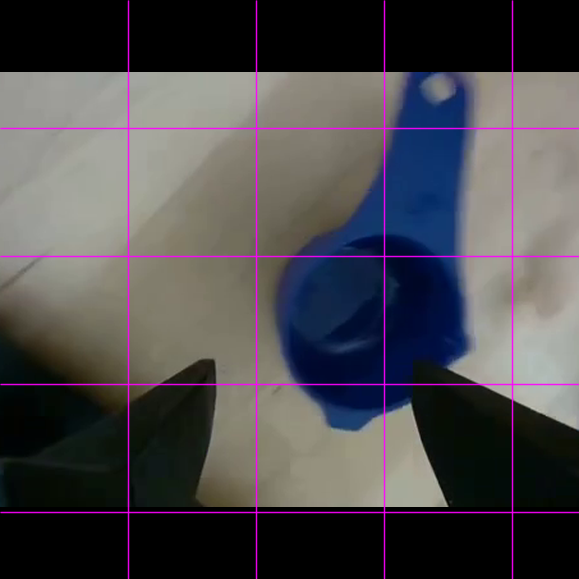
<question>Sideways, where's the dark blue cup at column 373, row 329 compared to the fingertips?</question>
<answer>right: 3.7 centimeters</answer>
